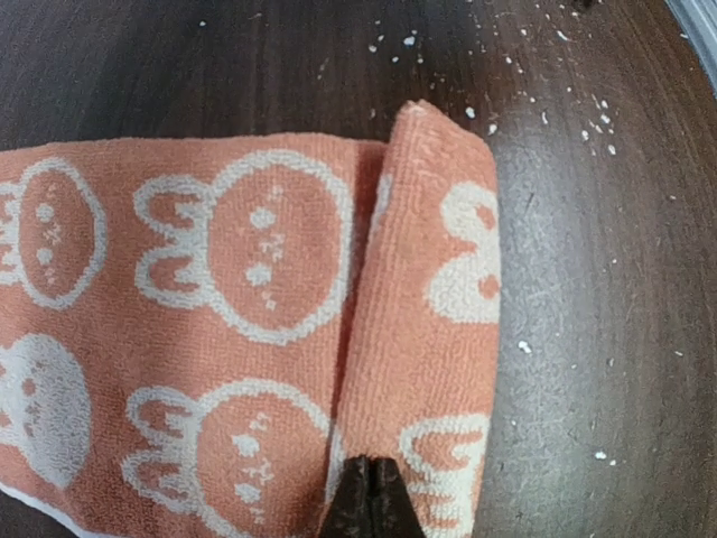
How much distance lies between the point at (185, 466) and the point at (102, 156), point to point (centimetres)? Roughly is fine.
My estimate is 9 cm.
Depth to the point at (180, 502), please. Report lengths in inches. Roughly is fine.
It's about 3 in away.
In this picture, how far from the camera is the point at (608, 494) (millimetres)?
It's about 101 mm away.
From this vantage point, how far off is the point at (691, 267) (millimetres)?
About 116 mm from the camera.
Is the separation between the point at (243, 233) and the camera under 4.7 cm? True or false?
false
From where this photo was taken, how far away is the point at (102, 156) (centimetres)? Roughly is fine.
I'd say 9 cm.
